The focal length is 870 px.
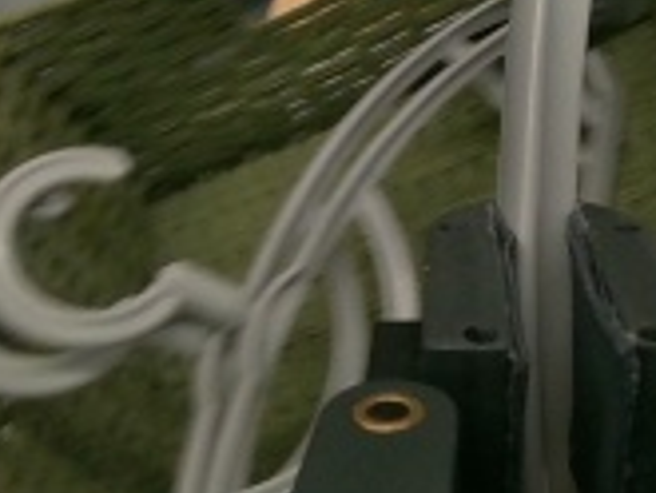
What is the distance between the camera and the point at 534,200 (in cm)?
10.0

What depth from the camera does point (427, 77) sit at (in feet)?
1.133

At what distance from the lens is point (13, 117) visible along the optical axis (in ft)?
1.129

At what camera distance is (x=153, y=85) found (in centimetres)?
38.6

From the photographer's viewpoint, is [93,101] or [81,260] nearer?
[81,260]

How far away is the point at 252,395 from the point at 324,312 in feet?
0.312

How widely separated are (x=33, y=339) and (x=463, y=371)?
20.3cm

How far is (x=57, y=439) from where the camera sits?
0.289 m

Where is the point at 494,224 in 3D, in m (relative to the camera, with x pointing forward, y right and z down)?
(0.100, 0.020, -0.003)

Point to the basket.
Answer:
(200, 65)

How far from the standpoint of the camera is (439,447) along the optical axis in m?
0.067

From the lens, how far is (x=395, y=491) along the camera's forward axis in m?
0.063

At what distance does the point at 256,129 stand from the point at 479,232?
322mm

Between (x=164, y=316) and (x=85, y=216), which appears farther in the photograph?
(x=85, y=216)

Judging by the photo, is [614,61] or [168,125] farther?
[168,125]

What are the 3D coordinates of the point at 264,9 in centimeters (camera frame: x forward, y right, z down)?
(36.9, -2.6, -10.0)

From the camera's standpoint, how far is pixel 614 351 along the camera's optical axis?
77 millimetres

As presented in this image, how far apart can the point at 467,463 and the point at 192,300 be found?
19.9 cm
